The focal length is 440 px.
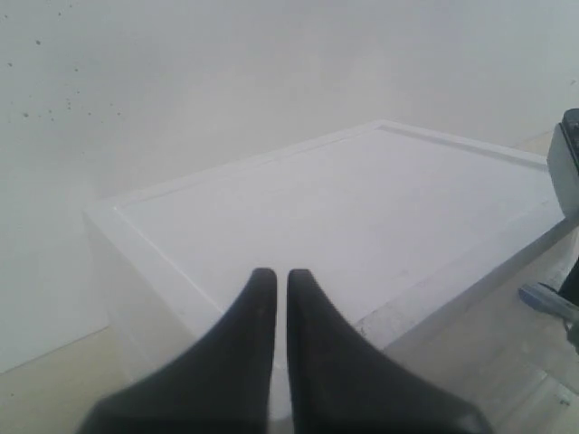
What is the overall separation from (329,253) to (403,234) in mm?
55

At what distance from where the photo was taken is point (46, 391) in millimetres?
412

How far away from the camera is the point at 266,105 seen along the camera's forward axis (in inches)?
19.58

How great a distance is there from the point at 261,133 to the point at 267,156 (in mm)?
45

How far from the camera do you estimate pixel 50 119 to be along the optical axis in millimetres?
369

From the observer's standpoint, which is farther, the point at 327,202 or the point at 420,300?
the point at 327,202

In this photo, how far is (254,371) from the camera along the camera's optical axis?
69mm

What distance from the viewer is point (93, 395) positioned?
1.362ft

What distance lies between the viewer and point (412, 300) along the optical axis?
0.778 feet

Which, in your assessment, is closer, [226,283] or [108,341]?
[226,283]

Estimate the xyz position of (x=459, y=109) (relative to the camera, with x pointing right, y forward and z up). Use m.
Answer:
(0.289, 0.756, 0.147)

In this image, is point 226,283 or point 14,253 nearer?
point 226,283

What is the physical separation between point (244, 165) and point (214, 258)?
171 millimetres

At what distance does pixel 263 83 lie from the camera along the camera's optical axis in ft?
1.588

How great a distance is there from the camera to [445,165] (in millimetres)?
418

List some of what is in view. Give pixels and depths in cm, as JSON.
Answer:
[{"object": "white wall", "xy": [227, 73], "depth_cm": 45.2}, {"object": "cabinet", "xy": [362, 218], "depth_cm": 33.5}]

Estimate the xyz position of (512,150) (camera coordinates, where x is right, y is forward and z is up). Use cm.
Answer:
(21.4, 42.8, 4.4)

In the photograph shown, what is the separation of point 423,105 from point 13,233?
0.563 m
